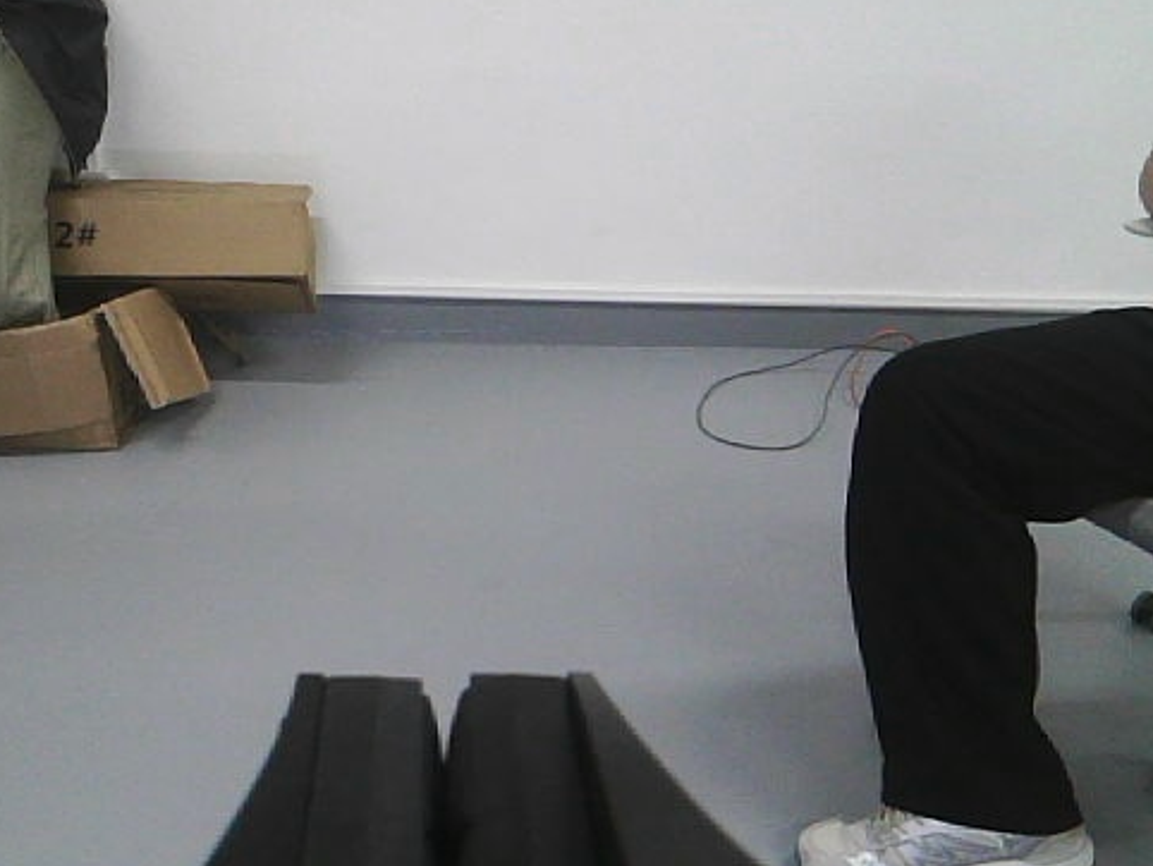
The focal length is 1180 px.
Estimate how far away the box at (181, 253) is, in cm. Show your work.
True size ≈ 25.0 cm
Opposite edges: (180, 307), (183, 182)
Size in the image = √((183 - 180)² + (307 - 182)²) = 125 px
Distance from the camera = focal length · true size / size in the image = 1180 · 25.0 / 125 = 236.0 cm
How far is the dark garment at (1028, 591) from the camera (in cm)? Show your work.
True size ≈ 50.5 cm
Opposite edges: (1028, 326), (1028, 831)
Size in the image = 831 - 326 = 505 px
Distance from the camera = focal length · true size / size in the image = 1180 · 50.5 / 505 = 118.0 cm
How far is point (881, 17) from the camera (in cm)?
225.8
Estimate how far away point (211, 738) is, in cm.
145.5
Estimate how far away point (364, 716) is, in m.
0.110
